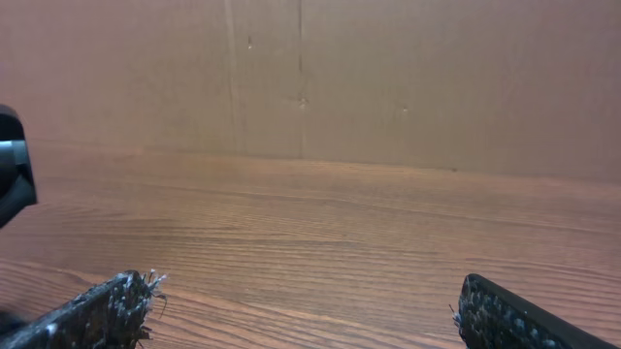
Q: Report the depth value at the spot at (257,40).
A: 584 mm.
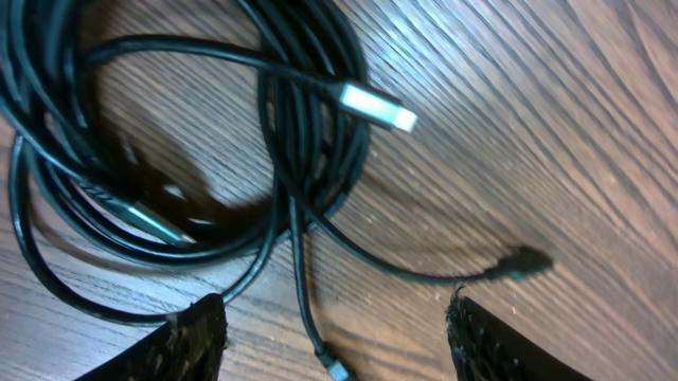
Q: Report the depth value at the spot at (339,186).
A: 139 mm.
